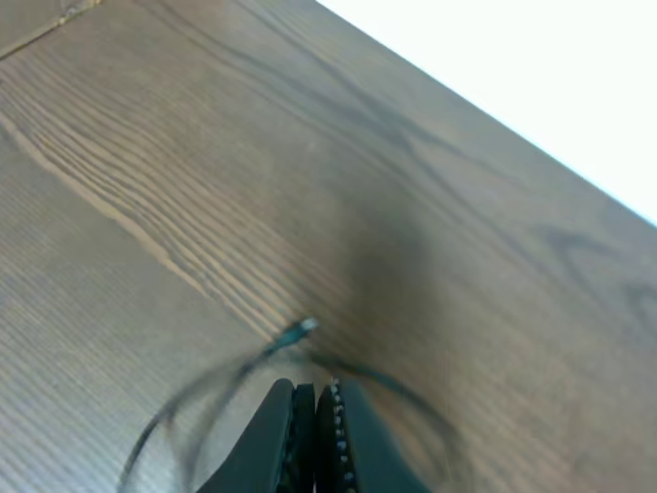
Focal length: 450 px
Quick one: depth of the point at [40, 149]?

The point at [40, 149] sits about 14.8 in away.

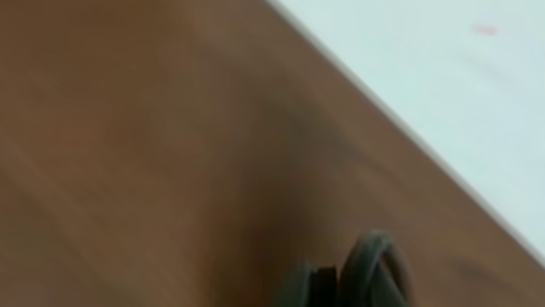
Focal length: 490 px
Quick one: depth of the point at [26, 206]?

The point at [26, 206] sits about 16.0 in away.

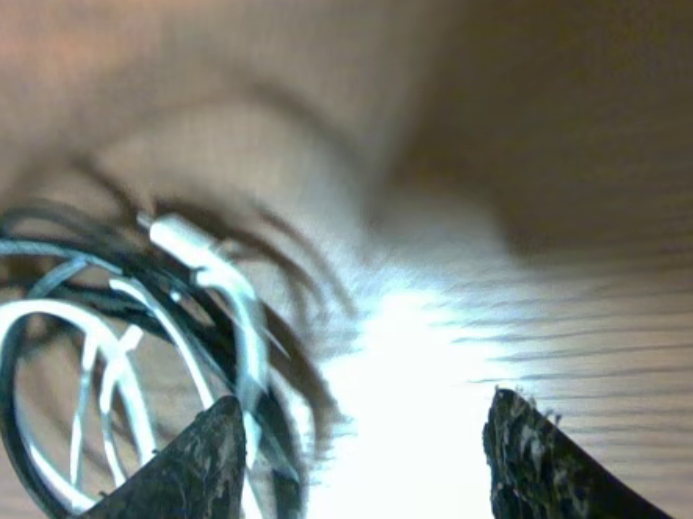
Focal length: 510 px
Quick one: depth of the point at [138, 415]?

The point at [138, 415] sits about 6.6 in away.

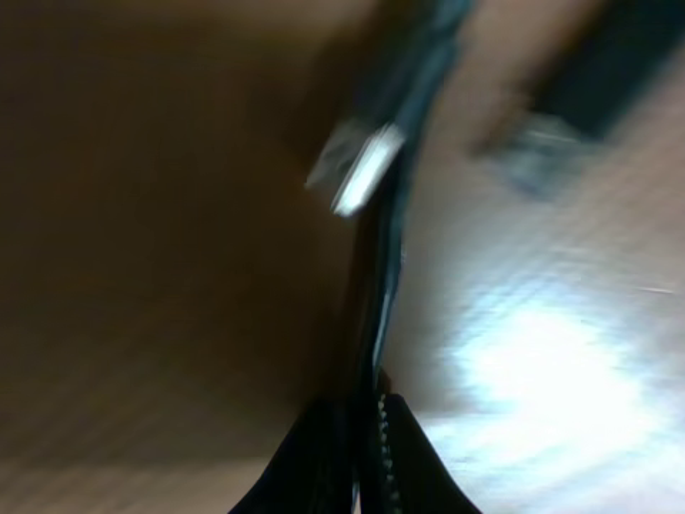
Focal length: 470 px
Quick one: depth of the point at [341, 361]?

The point at [341, 361] sits about 3.7 in away.

